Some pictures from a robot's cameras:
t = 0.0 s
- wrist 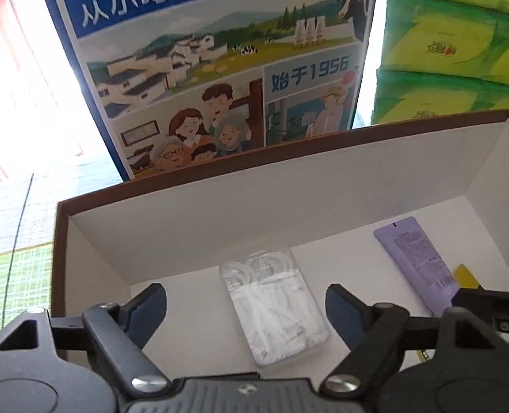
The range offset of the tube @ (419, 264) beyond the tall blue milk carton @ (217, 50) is 0.05 m.
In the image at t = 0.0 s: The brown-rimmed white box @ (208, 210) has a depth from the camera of 0.20 m.
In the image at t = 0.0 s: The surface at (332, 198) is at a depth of 0.23 m.
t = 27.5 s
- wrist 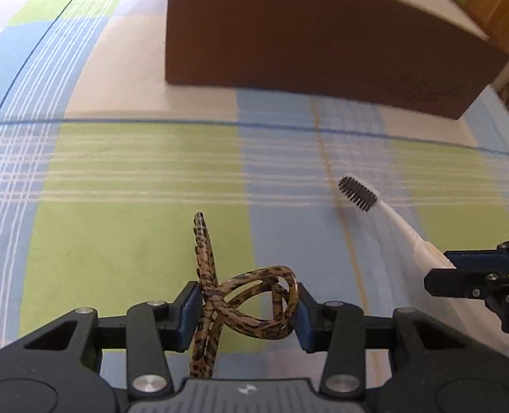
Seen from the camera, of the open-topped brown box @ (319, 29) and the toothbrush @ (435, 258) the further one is the open-topped brown box.
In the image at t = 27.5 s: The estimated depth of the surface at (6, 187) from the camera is 0.19 m.
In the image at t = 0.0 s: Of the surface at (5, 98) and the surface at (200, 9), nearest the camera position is the surface at (200, 9).
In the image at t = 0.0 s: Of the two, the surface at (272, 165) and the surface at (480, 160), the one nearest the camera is the surface at (272, 165).
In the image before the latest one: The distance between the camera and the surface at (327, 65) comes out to 0.24 m.
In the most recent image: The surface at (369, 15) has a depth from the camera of 0.22 m.
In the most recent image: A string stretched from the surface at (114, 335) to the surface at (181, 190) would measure 0.14 m.
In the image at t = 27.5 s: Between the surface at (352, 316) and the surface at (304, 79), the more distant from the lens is the surface at (304, 79).
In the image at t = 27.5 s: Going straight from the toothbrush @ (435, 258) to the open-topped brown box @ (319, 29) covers 0.19 m.
